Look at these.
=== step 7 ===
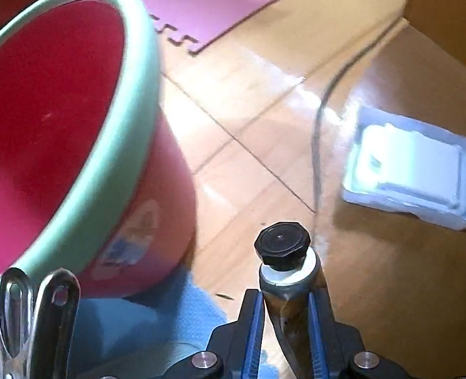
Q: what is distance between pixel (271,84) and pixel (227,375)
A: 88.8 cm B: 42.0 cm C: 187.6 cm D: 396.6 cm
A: B
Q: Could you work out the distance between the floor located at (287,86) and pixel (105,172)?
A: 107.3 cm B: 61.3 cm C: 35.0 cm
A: C
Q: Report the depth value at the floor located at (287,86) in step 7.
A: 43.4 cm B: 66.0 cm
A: A
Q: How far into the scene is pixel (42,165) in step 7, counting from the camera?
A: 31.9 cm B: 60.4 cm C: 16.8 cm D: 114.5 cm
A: A
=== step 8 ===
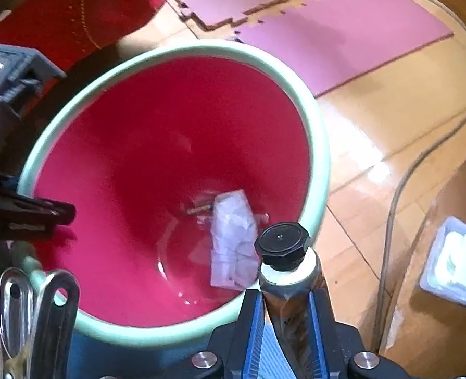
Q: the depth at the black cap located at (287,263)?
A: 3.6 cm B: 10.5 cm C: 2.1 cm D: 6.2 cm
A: B
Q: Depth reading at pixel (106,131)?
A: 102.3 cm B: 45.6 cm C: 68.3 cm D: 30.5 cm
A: D
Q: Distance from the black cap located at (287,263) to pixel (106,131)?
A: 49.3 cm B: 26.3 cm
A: B
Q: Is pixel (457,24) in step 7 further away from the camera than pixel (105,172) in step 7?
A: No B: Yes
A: B
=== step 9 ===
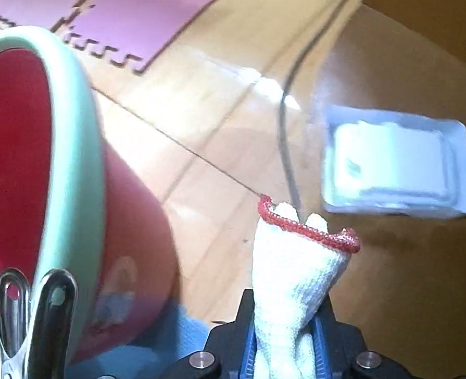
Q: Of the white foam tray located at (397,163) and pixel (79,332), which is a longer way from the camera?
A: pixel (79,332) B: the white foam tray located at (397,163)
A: B
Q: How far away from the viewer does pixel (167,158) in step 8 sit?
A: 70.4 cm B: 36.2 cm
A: B
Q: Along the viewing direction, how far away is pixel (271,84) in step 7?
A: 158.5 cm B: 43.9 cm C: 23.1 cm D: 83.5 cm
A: B
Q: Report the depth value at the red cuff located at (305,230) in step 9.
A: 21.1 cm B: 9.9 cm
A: B
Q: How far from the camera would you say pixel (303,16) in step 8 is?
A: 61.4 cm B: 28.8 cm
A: A
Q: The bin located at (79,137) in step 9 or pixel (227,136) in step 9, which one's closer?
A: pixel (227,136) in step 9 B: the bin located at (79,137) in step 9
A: B
